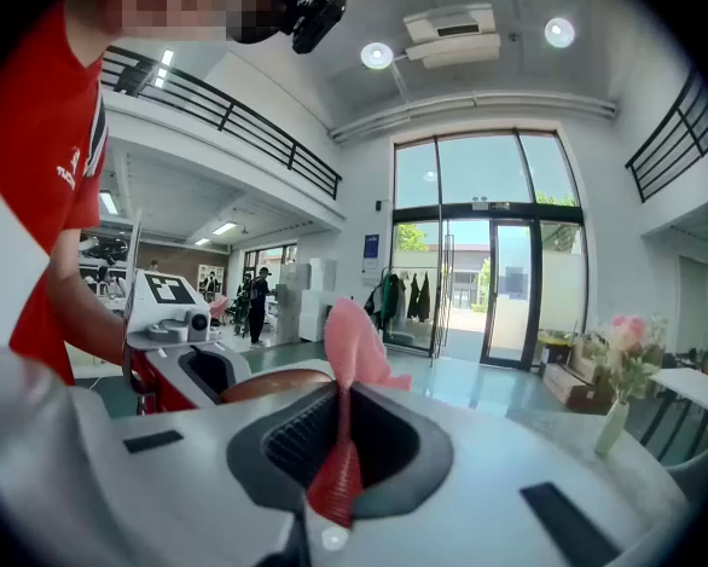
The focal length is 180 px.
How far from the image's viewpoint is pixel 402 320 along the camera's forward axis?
3.173 meters

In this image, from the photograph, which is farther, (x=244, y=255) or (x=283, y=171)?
(x=244, y=255)

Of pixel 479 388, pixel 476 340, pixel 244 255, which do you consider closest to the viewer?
pixel 479 388

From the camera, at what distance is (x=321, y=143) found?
11.107 ft

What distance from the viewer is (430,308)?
2.988m

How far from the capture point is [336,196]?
3847mm

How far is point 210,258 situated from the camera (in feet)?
16.813

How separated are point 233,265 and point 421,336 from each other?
630.3cm

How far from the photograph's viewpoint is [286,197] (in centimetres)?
255.6

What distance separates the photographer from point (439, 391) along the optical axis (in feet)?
5.961

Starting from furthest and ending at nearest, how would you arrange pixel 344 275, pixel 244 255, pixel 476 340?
pixel 244 255 → pixel 344 275 → pixel 476 340

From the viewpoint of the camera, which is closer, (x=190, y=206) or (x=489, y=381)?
(x=489, y=381)

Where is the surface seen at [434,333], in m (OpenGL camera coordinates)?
(1.382, -0.841, -2.915)

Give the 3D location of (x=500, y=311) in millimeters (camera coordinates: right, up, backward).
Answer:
(2340, -419, -2435)

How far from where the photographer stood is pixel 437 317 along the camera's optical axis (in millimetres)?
2931

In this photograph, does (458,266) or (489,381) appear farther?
(458,266)

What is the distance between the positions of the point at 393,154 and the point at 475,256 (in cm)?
266.8

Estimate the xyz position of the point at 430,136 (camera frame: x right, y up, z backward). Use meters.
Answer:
(1.597, 3.072, -3.063)

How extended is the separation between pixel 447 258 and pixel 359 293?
1694 millimetres

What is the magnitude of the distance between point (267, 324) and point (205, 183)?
3673 millimetres

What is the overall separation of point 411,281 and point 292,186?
99.41 inches

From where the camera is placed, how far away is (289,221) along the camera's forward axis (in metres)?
4.139

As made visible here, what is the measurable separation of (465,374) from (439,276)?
159.9cm
